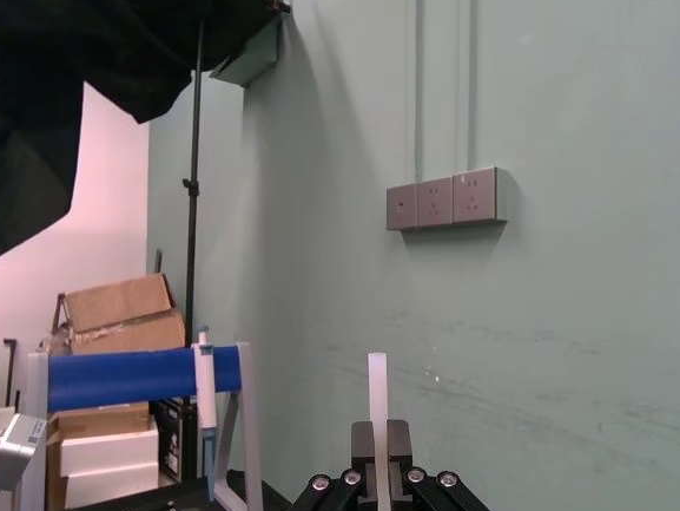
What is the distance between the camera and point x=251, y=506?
approximately 68.3 centimeters

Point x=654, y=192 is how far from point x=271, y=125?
approximately 108.8 centimeters

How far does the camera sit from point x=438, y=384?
approximately 86.7 centimeters

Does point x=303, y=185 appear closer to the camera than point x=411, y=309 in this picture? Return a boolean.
false

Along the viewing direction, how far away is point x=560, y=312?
approximately 68.7 centimeters

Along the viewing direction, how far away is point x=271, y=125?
approximately 143.1 centimeters

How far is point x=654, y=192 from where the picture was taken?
approximately 59.3 centimeters

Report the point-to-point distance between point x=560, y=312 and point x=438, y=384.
approximately 28.0 centimeters

